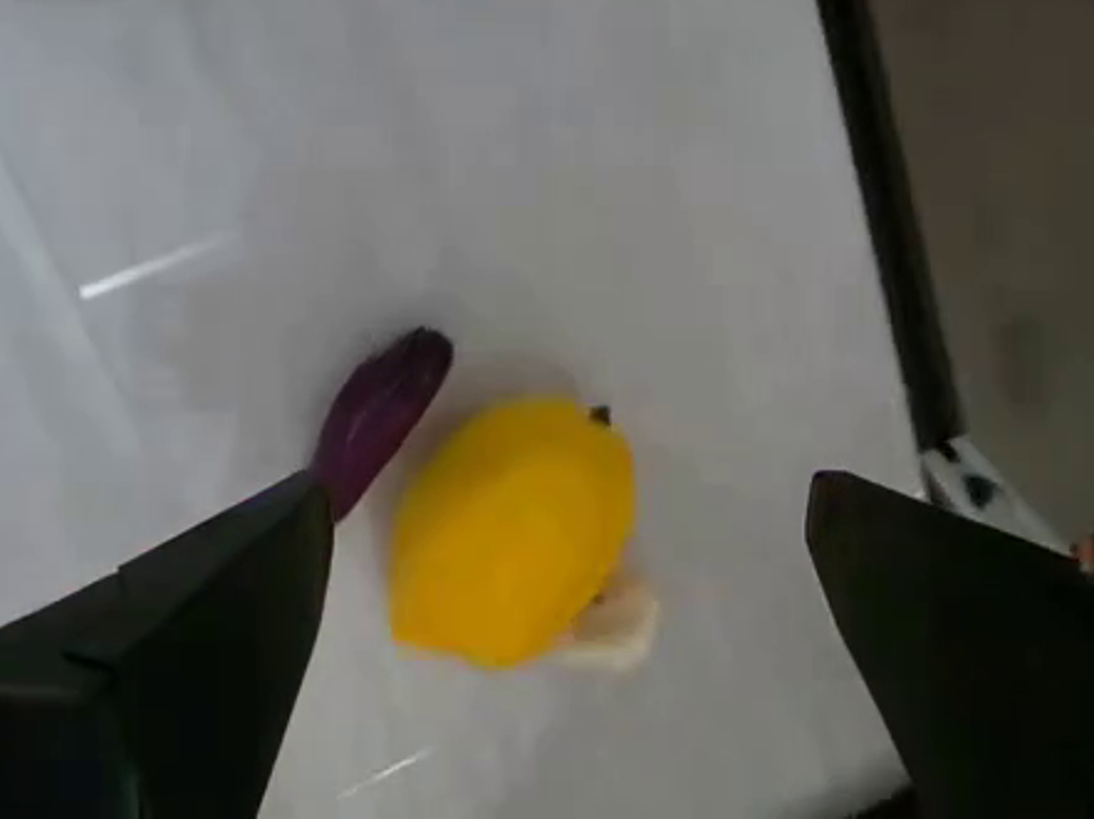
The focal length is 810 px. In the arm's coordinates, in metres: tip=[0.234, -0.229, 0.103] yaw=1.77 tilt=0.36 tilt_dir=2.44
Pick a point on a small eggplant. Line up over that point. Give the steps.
Small eggplant: at (392, 384)
Spot straight below the gripper: (445, 421)
Gap right in the picture ~ -0.012 m
Gap up in the picture ~ 0.010 m
Picture right, in the arm's axes = (cos(yaw), sin(yaw)) = (cos(1.77), sin(1.77)) = (-0.198, 0.980)
Picture up, in the arm's axes = (-sin(yaw), cos(yaw)) = (-0.980, -0.198)
Move = gap right * picture right + gap up * picture up = -0.012 * (-0.198, 0.980) + 0.010 * (-0.980, -0.198) = (-0.007, -0.014) m
Goal = tip + move = (0.234, -0.229) + (-0.007, -0.014) = (0.227, -0.243) m
Length of the move = sqrt((-0.007)**2 + (-0.014)**2) = 0.016 m
Already lined up (within 0.02 m)? 0.016 < 0.02, so yes
